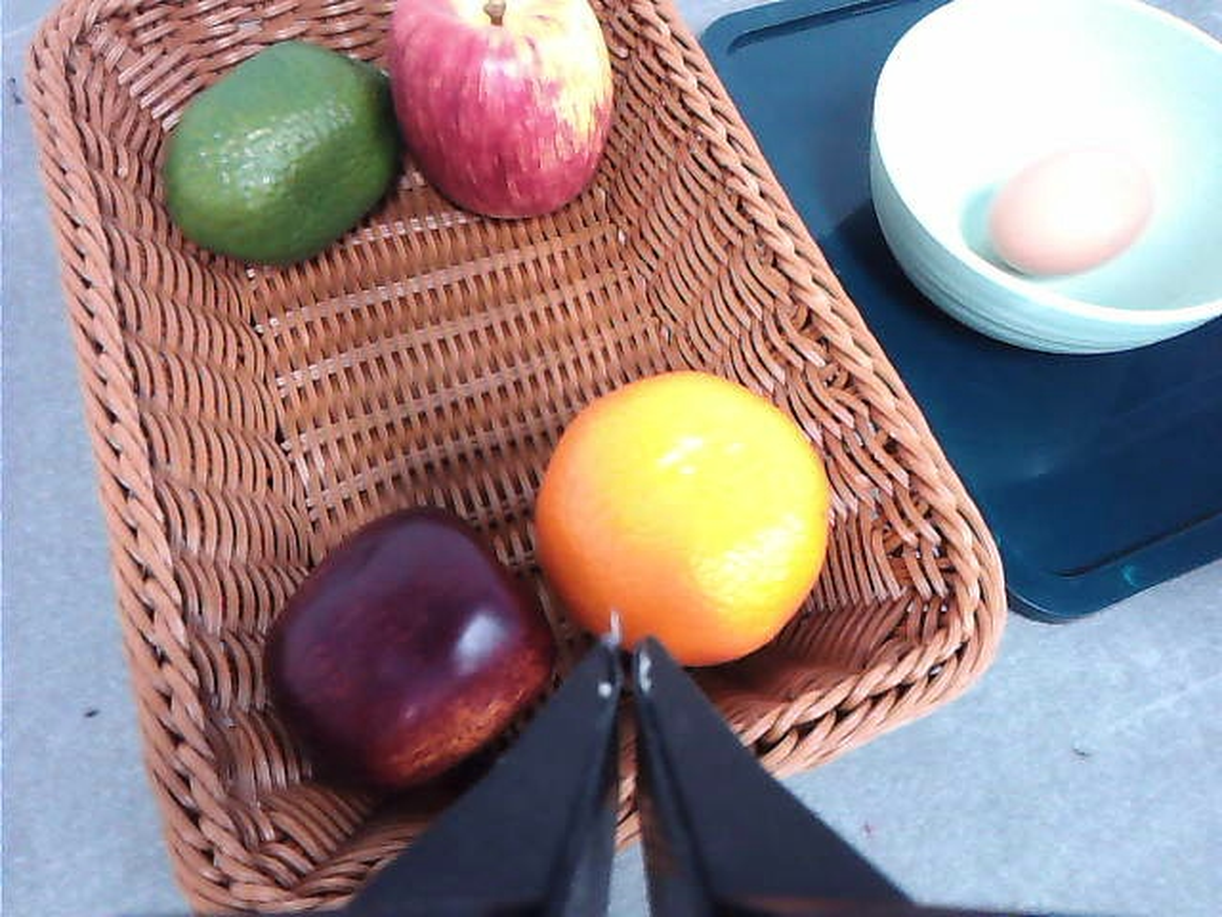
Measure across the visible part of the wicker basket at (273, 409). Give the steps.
Physical size ≈ 19.8 cm
Edges: (100, 470), (864, 328)
Size in pixels = sqrt((864 - 100)^2 + (470 - 328)^2) = 777 px
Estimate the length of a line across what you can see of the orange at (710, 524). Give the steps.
Physical size ≈ 7.3 cm
Edges: (549, 464), (820, 566)
Size in pixels = sqrt((820 - 549)^2 + (566 - 464)^2) = 290 px
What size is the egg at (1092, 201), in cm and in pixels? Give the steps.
Physical size ≈ 5.9 cm
Edges: (994, 245), (1147, 177)
Size in pixels = sqrt((1147 - 994)^2 + (245 - 177)^2) = 167 px
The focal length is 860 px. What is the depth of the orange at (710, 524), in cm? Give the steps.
Depth = focal length * physical size / size in pixels = 860 * 7.3 / 290 = 21.6 cm
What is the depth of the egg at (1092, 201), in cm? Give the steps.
Depth = focal length * physical size / size in pixels = 860 * 5.9 / 167 = 30.4 cm
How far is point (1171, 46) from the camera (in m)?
0.306
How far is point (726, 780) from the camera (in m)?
0.087
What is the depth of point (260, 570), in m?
0.233
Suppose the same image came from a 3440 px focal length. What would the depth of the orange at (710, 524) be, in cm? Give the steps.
Depth = focal length * physical size / size in pixels = 3440 * 7.3 / 290 = 86.6 cm
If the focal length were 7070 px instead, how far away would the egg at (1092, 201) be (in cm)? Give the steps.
Depth = focal length * physical size / size in pixels = 7070 * 5.9 / 167 = 249.8 cm
